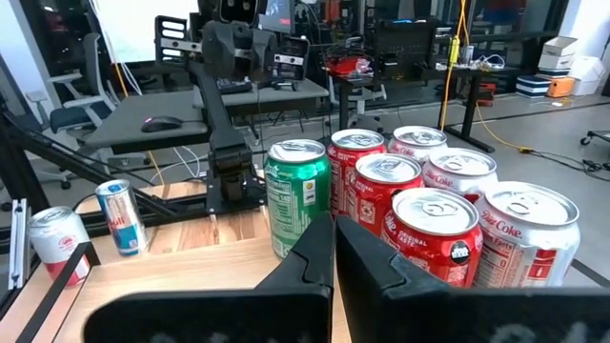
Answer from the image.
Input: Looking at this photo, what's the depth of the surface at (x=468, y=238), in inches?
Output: around 7.3 in
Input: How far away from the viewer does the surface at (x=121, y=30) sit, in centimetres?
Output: around 260.3 cm
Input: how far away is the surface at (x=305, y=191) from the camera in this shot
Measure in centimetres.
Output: around 28.4 cm
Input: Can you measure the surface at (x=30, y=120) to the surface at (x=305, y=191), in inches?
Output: around 122.2 in
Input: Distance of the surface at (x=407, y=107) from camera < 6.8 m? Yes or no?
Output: yes
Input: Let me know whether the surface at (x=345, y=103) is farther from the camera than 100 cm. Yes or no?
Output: yes
